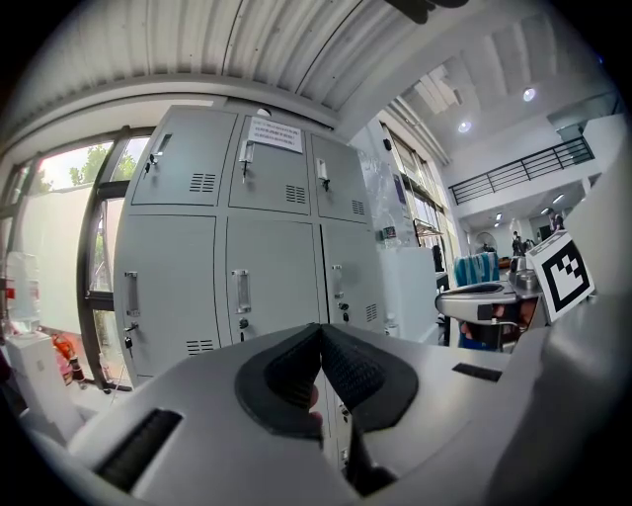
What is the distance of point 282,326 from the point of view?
0.376m

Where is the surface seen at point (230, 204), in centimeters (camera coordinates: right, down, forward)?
(-23.4, -13.1, 35.9)

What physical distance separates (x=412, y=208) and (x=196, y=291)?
10.957 ft

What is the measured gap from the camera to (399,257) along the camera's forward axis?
568mm

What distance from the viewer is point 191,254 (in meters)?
0.294

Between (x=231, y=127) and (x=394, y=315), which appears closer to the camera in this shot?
(x=231, y=127)

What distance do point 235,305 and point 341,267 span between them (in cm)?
34.7

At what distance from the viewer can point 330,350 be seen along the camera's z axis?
0.089 metres

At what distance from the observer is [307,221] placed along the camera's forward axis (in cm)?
47.2

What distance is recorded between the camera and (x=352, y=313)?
0.502 meters

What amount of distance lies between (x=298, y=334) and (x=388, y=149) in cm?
272.8

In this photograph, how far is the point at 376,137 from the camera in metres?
1.847

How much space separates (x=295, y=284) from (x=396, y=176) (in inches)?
86.91

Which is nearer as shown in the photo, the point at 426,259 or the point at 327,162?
the point at 327,162

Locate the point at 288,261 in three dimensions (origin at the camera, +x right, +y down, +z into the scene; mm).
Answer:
(-81, 25, 419)

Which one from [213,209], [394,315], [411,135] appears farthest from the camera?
[411,135]

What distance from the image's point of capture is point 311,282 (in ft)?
1.459

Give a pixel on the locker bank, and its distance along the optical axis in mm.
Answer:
(266, 288), 374 mm
